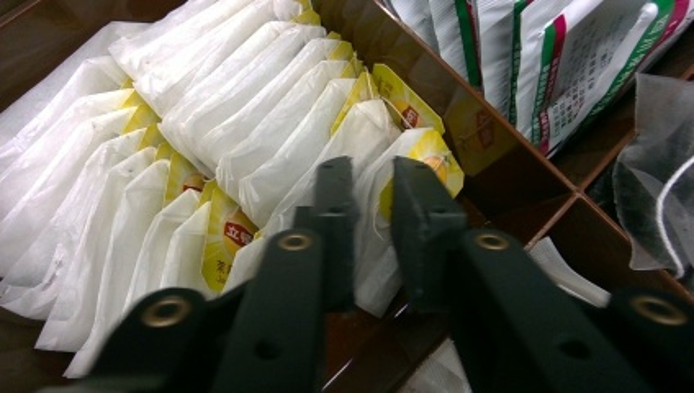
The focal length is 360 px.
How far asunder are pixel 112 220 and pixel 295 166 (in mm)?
51

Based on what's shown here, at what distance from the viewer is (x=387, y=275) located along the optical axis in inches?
3.81

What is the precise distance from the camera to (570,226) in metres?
0.095

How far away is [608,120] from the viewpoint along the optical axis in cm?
10.5

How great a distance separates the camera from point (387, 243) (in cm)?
9.9

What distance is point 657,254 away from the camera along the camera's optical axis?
8.0 cm

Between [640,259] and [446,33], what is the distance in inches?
3.01

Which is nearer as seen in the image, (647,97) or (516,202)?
(647,97)

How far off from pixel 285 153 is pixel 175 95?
0.035 metres

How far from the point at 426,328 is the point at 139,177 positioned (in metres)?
0.087

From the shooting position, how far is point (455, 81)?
96mm

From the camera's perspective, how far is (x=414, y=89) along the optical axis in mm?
111

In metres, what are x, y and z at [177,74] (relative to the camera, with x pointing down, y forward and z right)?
(-0.035, 0.101, -0.049)

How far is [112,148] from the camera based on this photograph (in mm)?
98

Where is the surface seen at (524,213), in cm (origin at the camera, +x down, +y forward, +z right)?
(0.5, 10.2, 5.1)

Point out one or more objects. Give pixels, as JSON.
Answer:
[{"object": "clear mesh bag", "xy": [653, 197]}]

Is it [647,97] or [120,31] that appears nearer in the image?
[647,97]
